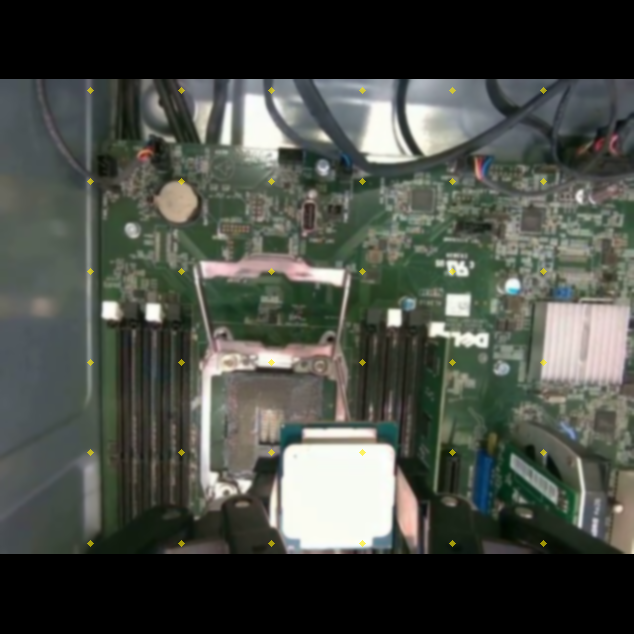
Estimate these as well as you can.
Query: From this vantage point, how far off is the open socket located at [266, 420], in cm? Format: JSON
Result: {"value_cm": 20.7}
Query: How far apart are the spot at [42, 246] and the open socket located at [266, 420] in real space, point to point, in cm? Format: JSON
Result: {"value_cm": 12.9}
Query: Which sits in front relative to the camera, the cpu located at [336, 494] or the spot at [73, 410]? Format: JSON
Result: {"value": "cpu located at [336, 494]"}
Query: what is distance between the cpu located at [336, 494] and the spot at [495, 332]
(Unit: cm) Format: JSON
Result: {"value_cm": 12.5}
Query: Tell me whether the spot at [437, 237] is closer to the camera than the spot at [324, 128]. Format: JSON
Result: {"value": false}
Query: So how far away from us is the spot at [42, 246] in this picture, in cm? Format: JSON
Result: {"value_cm": 16.0}
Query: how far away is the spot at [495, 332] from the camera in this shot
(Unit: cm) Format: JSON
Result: {"value_cm": 21.0}
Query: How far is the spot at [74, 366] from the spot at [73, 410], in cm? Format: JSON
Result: {"value_cm": 2.1}
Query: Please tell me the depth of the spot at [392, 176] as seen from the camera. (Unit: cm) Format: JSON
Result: {"value_cm": 20.1}
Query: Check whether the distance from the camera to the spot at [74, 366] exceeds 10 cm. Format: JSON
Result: {"value": true}
